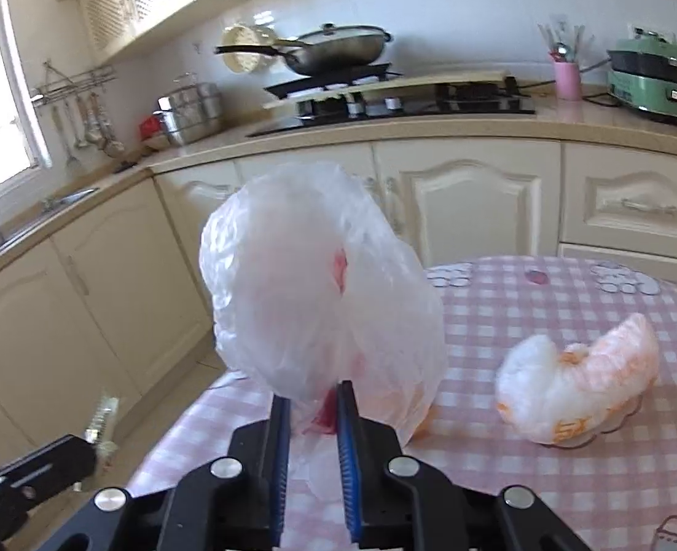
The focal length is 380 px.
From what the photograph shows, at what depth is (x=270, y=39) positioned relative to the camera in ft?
4.28

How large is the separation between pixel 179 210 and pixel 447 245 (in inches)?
34.99

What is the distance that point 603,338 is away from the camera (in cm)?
19.8

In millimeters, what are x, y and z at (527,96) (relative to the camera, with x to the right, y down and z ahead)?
(551, -519, 910)

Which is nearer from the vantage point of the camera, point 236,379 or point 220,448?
point 220,448

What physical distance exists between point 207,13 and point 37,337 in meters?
1.37

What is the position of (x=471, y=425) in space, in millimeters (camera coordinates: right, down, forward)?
(89, 96, 223)

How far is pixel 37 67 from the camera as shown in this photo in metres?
1.09

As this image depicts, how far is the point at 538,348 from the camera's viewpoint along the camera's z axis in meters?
0.20

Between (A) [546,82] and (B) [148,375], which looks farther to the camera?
(B) [148,375]

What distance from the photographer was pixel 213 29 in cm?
136.7

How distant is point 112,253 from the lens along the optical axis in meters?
1.06

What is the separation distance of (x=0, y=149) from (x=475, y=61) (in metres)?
1.98

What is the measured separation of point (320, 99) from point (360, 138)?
357 millimetres

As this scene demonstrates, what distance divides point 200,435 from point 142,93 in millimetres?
1936

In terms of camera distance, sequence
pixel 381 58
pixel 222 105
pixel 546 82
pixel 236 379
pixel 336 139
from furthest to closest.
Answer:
pixel 222 105, pixel 381 58, pixel 546 82, pixel 336 139, pixel 236 379

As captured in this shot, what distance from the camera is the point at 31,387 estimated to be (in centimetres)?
80.7

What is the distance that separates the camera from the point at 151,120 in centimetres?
153.1

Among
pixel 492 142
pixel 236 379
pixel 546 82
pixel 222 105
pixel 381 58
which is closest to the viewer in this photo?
pixel 236 379

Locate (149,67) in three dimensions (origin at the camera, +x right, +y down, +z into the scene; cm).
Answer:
(-95.9, -111.2, 159.2)

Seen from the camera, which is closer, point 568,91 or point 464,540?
point 464,540

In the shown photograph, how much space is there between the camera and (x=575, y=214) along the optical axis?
26.23 inches

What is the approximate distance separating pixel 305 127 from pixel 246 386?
788 mm
